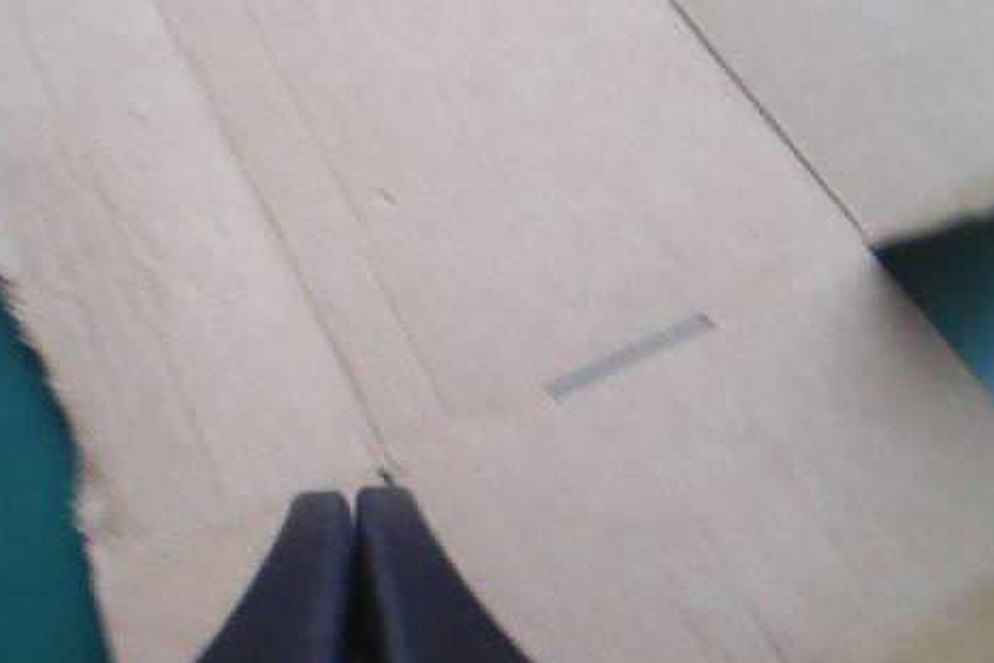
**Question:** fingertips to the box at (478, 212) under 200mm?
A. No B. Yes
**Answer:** A

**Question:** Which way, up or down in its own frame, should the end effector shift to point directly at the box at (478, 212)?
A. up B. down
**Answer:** B

